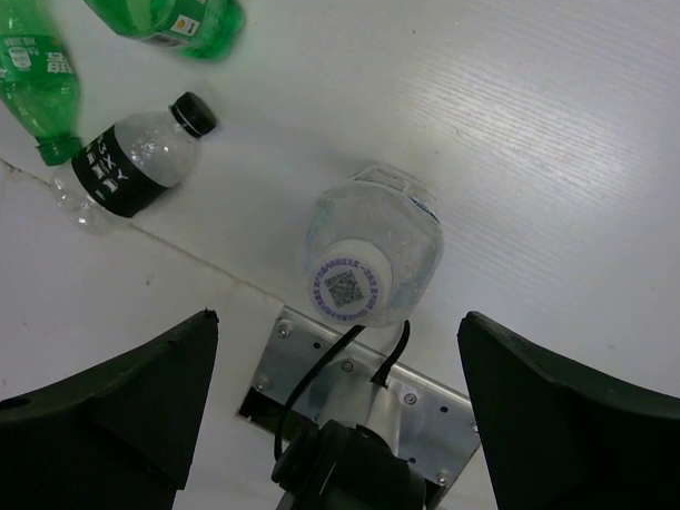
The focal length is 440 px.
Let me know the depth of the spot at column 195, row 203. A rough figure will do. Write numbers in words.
Fifteen inches.
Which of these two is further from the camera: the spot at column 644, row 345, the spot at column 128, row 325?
The spot at column 128, row 325.
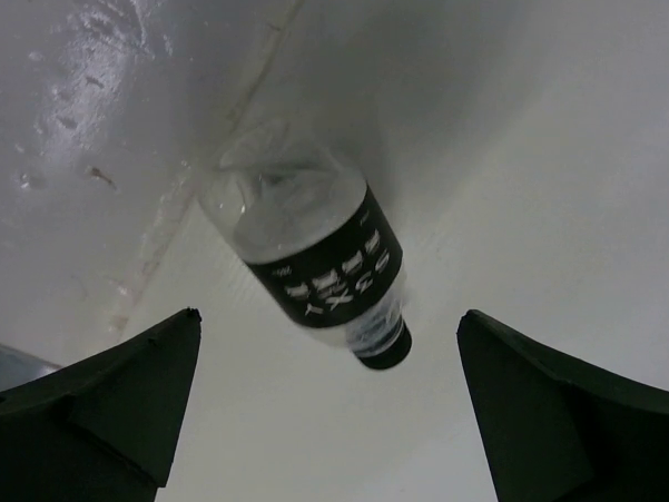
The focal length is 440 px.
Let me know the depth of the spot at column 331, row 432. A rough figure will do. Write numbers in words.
Twelve inches.
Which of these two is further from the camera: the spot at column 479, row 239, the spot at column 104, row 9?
The spot at column 479, row 239.
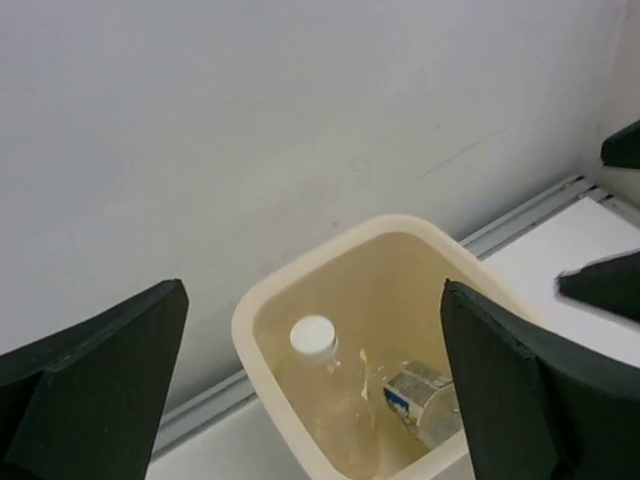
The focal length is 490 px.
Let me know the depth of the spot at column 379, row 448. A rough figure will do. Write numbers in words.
Twenty-one inches.
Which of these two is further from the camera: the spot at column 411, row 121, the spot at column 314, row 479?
The spot at column 411, row 121.
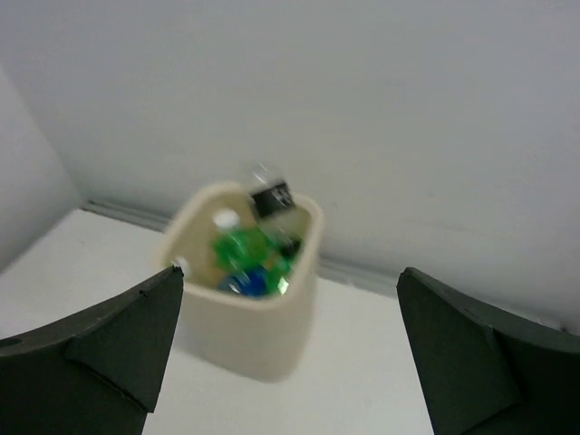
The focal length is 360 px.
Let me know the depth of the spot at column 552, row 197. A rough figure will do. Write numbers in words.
Twenty-one inches.
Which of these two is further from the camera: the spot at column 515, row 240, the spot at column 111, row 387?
The spot at column 515, row 240.
